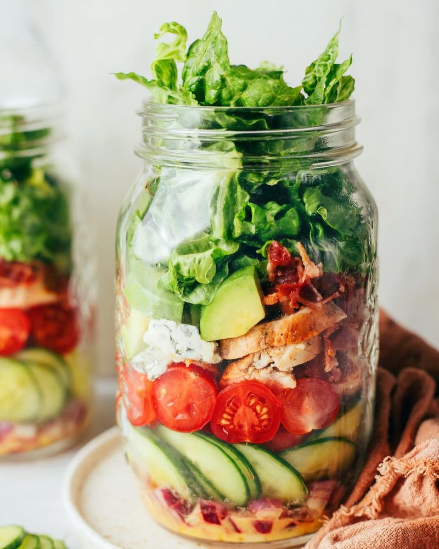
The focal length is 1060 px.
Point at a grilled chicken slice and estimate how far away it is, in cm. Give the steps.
Pixel: (283, 331)
Opposite edges: (219, 352), (342, 311)
Apparent size = sqrt((342 - 219)^2 + (352 - 311)^2) = 130 px
Actual size ≈ 4.8 cm
Distance = focal length * actual size / apparent size = 1060 * 4.8 / 130 = 39.1 cm
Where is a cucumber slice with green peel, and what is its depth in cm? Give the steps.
Pixel: (211, 464)
Opposite edges: (159, 425), (249, 497)
Apparent size = sqrt((249 - 159)^2 + (497 - 425)^2) = 115 px
Actual size ≈ 4.4 cm
Distance = focal length * actual size / apparent size = 1060 * 4.4 / 115 = 40.6 cm
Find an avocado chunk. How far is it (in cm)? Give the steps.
Pixel: (233, 307)
Opposite edges: (207, 341), (257, 274)
Apparent size = sqrt((257 - 207)^2 + (341 - 274)^2) = 84 px
Actual size ≈ 3.0 cm
Distance = focal length * actual size / apparent size = 1060 * 3.0 / 84 = 37.9 cm
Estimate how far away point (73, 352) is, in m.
0.545
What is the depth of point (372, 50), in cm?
55.3
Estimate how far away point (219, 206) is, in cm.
38.7
